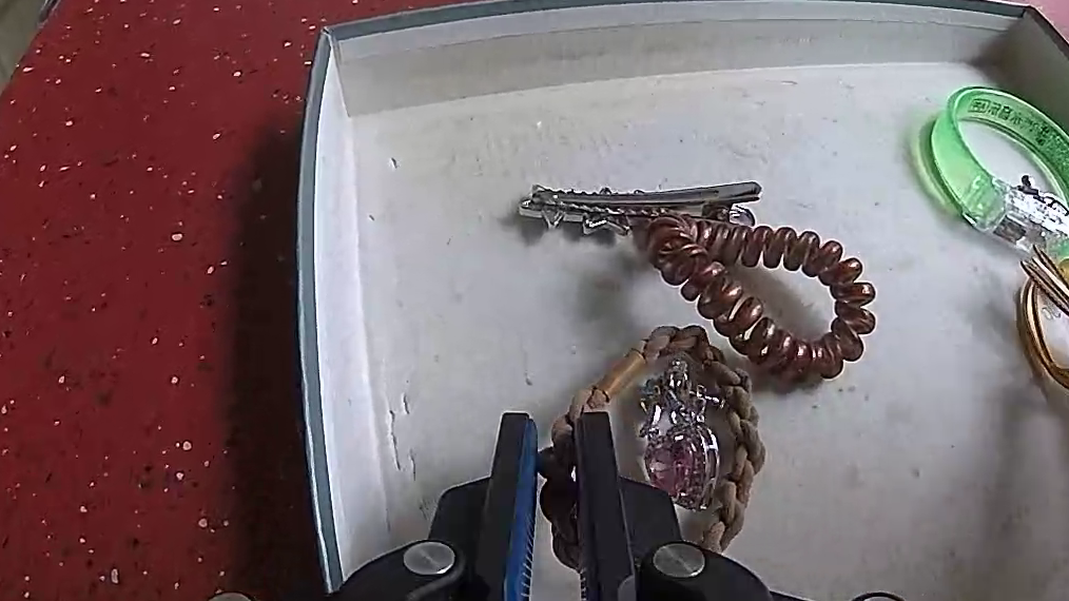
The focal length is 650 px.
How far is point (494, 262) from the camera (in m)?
0.169
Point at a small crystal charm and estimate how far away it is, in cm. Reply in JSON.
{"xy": [682, 450], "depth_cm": 13.1}
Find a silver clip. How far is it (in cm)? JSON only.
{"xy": [600, 208], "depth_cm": 17.1}
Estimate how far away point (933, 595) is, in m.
0.121
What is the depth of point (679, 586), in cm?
7.3
